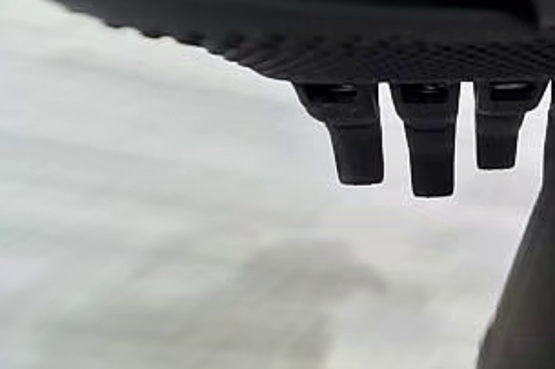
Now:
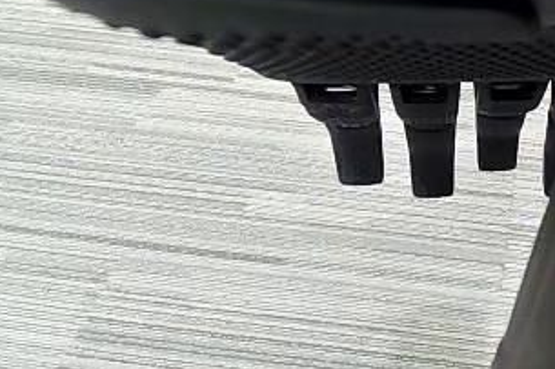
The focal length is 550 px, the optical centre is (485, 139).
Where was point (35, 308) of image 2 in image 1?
out of view
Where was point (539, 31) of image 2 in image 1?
on the gripper
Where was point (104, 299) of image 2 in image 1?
out of view
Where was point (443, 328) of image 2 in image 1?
hidden
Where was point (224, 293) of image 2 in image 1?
out of view
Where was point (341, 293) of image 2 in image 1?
out of view
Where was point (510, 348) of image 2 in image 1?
on the gripper
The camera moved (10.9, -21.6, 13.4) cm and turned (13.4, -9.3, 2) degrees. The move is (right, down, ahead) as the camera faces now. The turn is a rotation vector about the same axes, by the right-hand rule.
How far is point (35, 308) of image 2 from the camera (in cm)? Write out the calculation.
Same point in image 1: out of view, so can't triangulate
Depth ≈ 60.1 cm
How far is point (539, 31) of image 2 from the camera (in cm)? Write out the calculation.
Same point in image 1: it moves with the camera, so can't triangulate
Depth ≈ 7.1 cm
